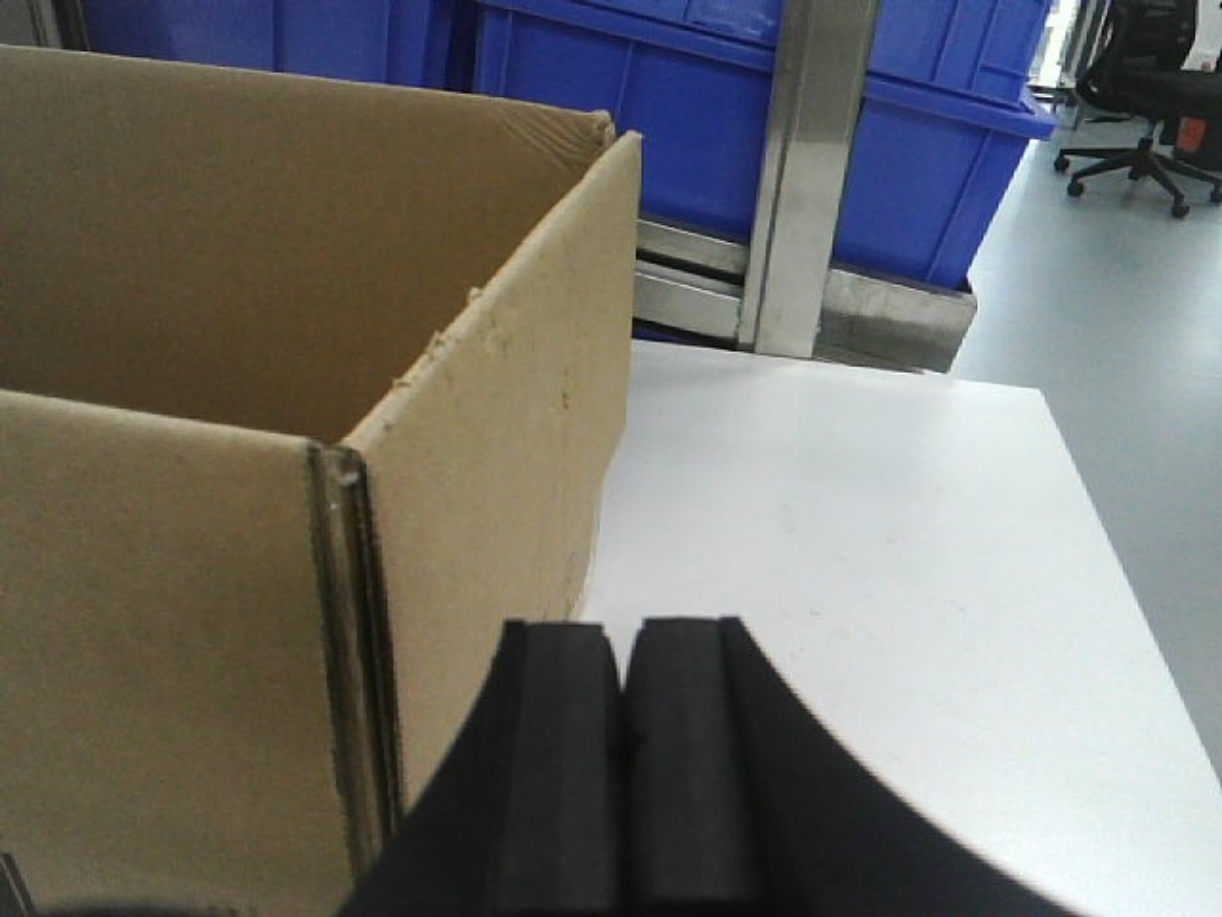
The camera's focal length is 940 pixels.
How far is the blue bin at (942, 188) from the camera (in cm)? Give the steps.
Actual size ≈ 15.9 cm
Edges: (925, 279), (961, 95)
Size in the image = √((961 - 925)² + (279 - 95)²) = 187 px
Depth = focal length · actual size / size in the image = 940 · 15.9 / 187 = 79.9 cm
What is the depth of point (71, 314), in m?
0.495
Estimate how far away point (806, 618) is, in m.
0.530
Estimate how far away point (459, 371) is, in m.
0.215
